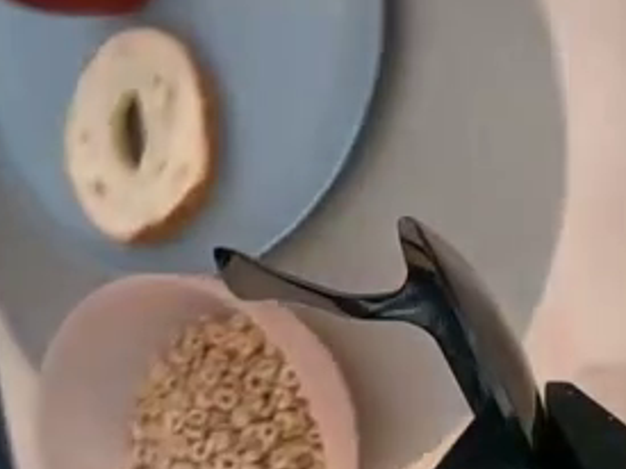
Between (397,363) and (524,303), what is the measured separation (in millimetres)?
74

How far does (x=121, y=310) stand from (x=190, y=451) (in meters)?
0.079

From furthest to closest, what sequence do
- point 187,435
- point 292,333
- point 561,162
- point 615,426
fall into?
point 187,435
point 292,333
point 561,162
point 615,426

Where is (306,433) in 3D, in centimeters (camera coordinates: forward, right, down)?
(36.4, -0.2, 9.8)

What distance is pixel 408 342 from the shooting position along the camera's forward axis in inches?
14.25

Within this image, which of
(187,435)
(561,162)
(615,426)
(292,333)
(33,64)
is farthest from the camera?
(33,64)

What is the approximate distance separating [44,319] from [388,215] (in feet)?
0.807

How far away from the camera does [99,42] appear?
44.3 cm

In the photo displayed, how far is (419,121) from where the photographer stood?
0.355 metres

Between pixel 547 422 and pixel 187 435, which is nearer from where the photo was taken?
pixel 547 422

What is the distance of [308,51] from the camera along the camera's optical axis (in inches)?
14.90

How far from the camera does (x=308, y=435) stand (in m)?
0.363

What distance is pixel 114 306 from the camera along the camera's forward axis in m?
0.383

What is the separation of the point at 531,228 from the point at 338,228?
0.101 meters

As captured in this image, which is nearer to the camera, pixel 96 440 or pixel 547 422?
pixel 547 422

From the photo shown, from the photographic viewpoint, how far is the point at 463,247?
0.347 metres

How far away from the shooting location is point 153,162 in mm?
410

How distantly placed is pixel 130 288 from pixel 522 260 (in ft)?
0.602

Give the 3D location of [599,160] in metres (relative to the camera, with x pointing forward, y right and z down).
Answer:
(0.311, 0.126, -0.034)

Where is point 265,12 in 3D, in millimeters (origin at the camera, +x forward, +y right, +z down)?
(390, -21, -111)

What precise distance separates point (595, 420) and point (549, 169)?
0.256 metres

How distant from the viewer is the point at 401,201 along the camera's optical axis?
0.362 m
